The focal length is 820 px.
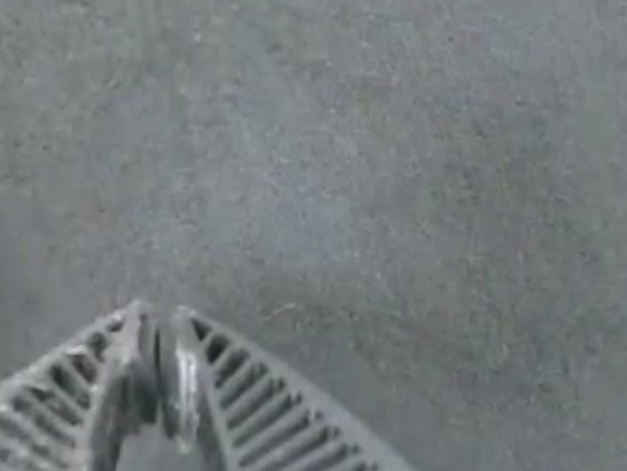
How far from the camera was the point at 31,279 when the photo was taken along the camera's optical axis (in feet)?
0.52

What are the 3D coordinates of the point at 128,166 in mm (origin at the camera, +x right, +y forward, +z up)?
(-39, 172, 15)

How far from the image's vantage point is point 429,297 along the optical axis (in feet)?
0.62

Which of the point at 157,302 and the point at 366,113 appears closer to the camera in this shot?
the point at 157,302

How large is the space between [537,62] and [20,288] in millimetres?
138

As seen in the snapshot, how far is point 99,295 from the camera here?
16.2 centimetres

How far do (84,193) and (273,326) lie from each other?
0.05 metres

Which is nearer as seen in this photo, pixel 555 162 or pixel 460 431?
pixel 460 431

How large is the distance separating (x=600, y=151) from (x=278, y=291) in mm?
93

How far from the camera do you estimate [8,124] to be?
168 millimetres

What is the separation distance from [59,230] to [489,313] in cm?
9.7

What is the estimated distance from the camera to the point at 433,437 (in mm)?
180

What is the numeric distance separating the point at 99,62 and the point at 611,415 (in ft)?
0.45

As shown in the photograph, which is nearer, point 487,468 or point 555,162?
point 487,468

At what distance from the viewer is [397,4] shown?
0.20 meters

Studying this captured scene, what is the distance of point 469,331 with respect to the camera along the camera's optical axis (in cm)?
18.9

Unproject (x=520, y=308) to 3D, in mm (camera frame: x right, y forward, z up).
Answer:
(46, 194, -16)

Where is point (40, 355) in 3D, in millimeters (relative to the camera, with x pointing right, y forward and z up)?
(-53, 156, -23)

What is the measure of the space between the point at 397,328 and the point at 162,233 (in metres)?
0.06

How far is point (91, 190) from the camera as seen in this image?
0.551 feet

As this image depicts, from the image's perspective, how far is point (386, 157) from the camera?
0.19m
